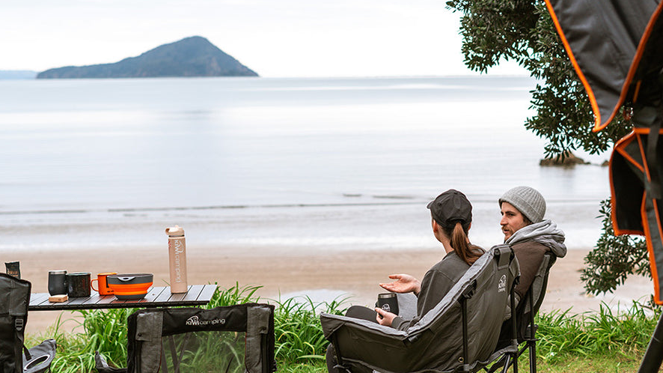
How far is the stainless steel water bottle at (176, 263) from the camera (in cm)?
477.7
